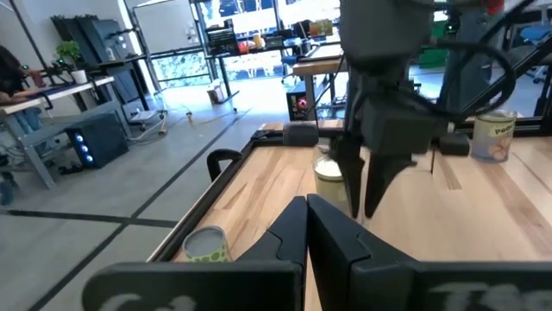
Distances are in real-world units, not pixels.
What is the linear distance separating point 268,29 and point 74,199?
3.293m

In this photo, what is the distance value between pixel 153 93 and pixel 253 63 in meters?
1.821

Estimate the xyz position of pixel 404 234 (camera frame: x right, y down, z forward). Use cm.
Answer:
(19.1, 11.6, 42.4)

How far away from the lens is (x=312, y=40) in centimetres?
337.4

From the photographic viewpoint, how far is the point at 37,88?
2.870 metres

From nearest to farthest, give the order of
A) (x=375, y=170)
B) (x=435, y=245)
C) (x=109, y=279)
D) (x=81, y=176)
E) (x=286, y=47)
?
(x=109, y=279) < (x=375, y=170) < (x=435, y=245) < (x=81, y=176) < (x=286, y=47)

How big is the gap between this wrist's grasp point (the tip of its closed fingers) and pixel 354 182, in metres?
0.189

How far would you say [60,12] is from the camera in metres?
3.826

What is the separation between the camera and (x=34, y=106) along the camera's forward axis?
2.636 meters

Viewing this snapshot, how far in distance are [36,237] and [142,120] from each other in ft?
6.402

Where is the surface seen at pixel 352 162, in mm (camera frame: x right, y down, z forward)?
(73, 4, 278)

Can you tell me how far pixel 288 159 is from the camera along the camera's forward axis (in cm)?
73.5

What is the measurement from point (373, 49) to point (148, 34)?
530.6cm

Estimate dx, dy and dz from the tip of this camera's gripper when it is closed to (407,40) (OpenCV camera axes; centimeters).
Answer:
(7.5, -9.7, 7.4)

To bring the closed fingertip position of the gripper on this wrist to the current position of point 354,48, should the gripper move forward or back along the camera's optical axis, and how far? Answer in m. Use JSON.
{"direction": "forward", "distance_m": 0.084}

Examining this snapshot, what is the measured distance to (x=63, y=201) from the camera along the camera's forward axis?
2.377 meters

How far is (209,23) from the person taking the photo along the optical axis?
14.044 ft

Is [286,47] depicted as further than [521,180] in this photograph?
Yes

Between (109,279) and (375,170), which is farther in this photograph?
(375,170)

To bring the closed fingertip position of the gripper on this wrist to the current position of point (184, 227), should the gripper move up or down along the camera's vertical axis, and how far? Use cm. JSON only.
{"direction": "down", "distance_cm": 11.0}

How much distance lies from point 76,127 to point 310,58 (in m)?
2.325

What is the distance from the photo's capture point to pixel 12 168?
267.7 cm

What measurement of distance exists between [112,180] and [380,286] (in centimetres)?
299.5

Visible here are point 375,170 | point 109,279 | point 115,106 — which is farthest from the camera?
point 115,106

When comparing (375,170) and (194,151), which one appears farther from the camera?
(194,151)

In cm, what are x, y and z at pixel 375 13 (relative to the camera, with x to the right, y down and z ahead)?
(6.5, -9.6, 18.5)

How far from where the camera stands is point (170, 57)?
463.3 centimetres
